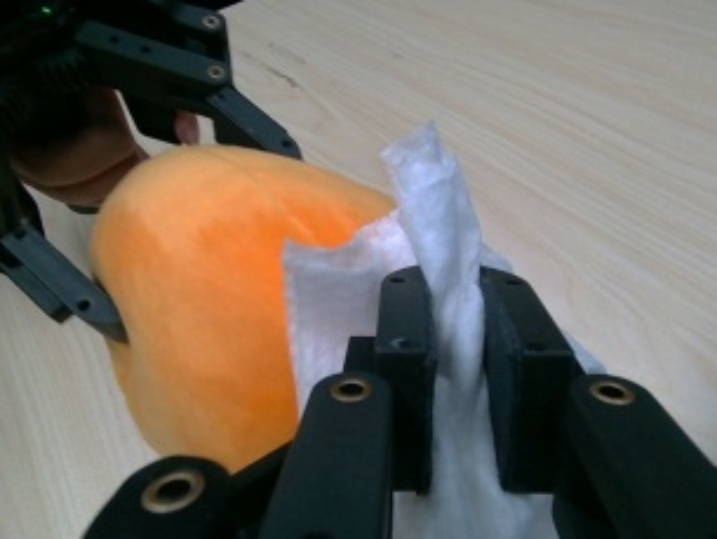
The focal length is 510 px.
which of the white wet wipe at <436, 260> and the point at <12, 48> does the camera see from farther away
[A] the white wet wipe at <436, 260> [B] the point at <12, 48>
B
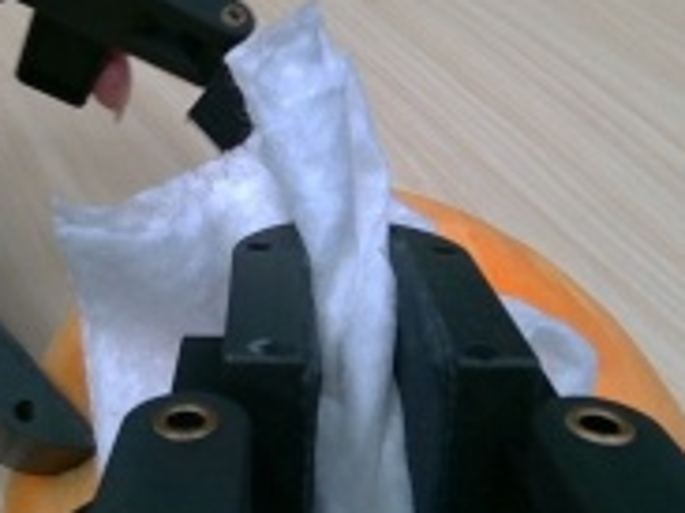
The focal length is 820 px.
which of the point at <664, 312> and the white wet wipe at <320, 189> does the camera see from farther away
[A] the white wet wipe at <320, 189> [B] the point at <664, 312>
B
